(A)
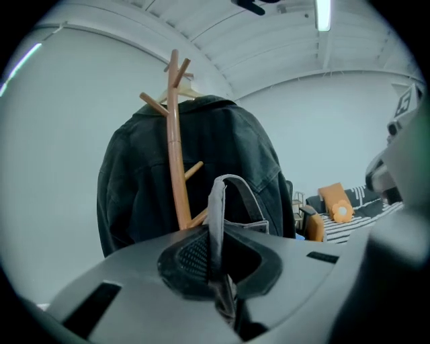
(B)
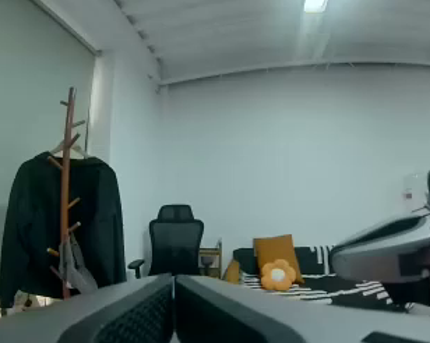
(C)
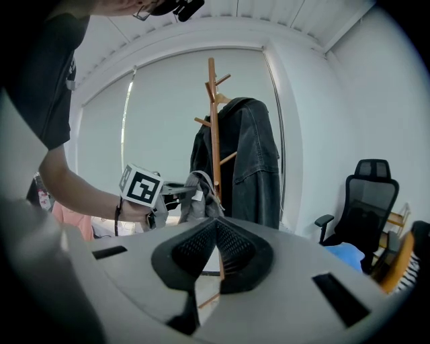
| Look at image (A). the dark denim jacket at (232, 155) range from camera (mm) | 239 |
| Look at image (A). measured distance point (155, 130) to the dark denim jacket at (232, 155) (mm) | 218 |
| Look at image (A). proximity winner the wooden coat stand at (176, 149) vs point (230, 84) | wooden coat stand at (176, 149) |
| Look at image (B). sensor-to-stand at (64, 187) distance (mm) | 804 |
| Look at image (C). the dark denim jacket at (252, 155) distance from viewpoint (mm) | 246 |
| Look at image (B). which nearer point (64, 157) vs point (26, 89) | point (64, 157) |
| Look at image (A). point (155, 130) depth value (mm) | 244 |
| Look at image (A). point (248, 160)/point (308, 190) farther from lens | point (308, 190) |
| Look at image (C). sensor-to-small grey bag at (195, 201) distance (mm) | 275 |
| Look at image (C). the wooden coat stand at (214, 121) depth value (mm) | 419 |
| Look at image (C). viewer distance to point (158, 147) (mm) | 986 |
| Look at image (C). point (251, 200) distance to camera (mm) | 242 |
